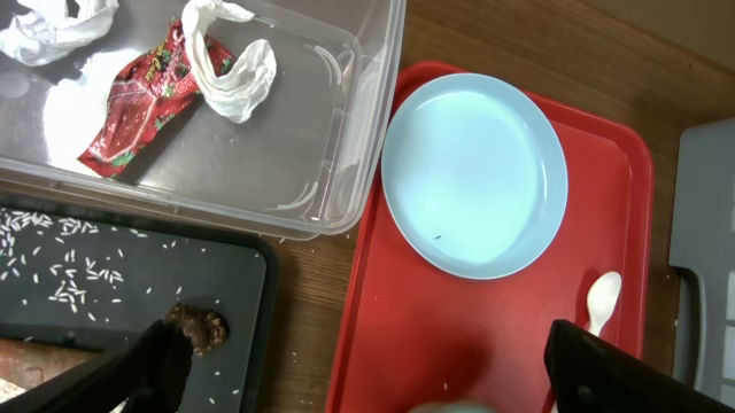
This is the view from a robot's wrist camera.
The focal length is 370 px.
Check the distance from my fingertips to the brown food scrap. (in cm) ~21.3 centimetres
Give the end-effector-frame move to the red wrapper, all three parts. (in cm) left 15.7 centimetres / up 3.0 centimetres / forward 21.1 centimetres
Which way to the round light blue plate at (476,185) from the tool tip, left or right? right
How much does the wrist need to advance for the fingertips to be even with the round light blue plate? (in cm) ~25.1 centimetres
